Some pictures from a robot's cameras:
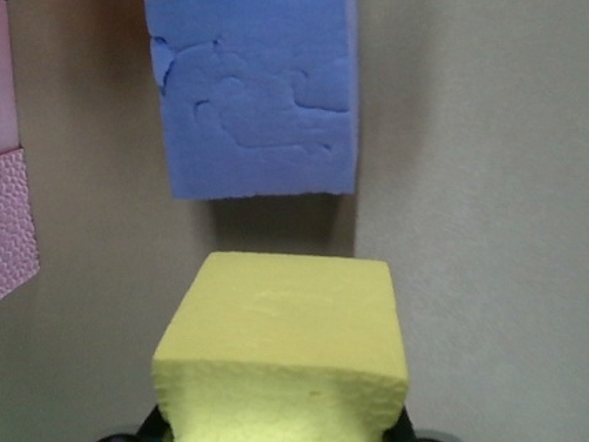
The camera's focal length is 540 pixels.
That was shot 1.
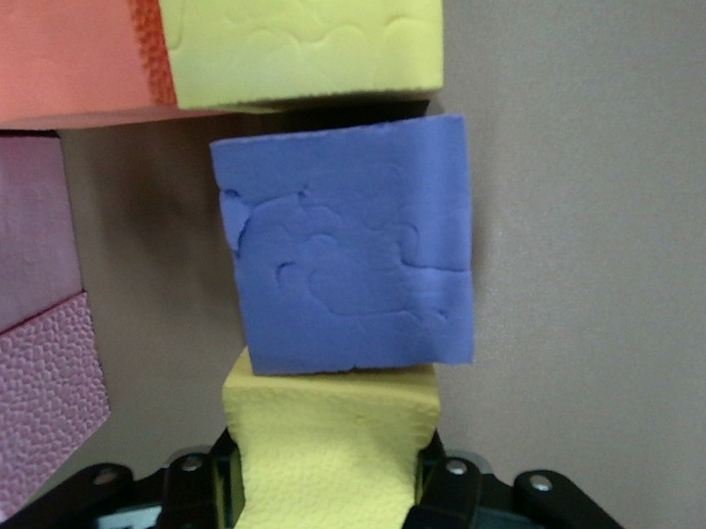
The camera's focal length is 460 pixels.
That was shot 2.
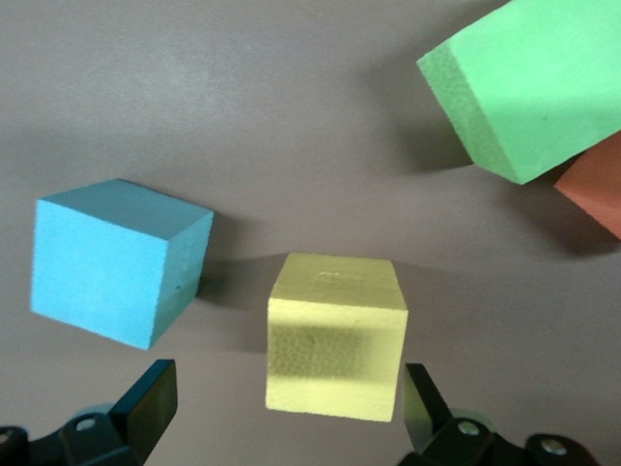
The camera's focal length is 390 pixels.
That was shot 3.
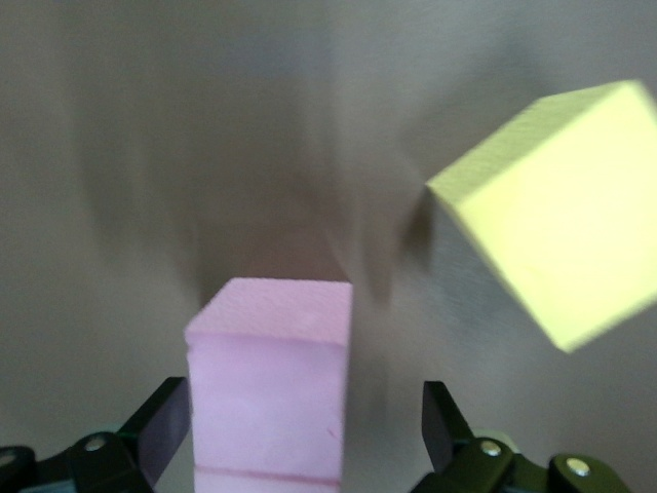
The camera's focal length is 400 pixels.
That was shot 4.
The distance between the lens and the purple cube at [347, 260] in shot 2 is 11.0 cm.
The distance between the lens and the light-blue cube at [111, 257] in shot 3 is 17.2 cm.
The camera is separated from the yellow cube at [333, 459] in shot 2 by 12.3 cm.
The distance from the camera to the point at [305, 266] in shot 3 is 20.3 cm.
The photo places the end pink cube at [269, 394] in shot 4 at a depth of 13.9 cm.
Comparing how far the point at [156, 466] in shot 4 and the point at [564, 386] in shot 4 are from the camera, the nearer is the point at [156, 466] in shot 4.
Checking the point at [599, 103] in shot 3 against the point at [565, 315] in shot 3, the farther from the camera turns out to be the point at [565, 315] in shot 3.
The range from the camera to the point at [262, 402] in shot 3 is 25.7 cm.
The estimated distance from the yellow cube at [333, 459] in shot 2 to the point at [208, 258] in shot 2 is 9.2 cm.
